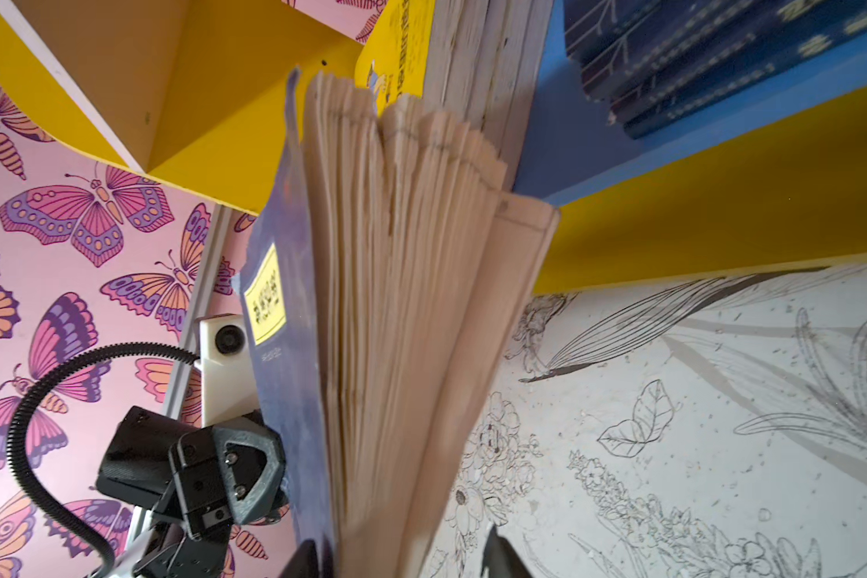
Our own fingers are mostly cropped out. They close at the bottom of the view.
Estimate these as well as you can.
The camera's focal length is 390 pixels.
<question>For the fingers to point straight at the yellow label near (389, 70), how much horizontal and vertical travel is needed? Tell me briefly.</question>
<answer>Shift it 4 mm left and 124 mm up.</answer>
<question>Sideways, where's the book near (841, 20) compared to the fingertips? Tell me briefly.</question>
<answer>114 mm right to line up with the book near (841, 20).</answer>
<question>How far ahead of the fingertips is the yellow label near (389, 70), measured along the gripper's pointing direction? Tell me briefly.</question>
<answer>297 mm more.</answer>
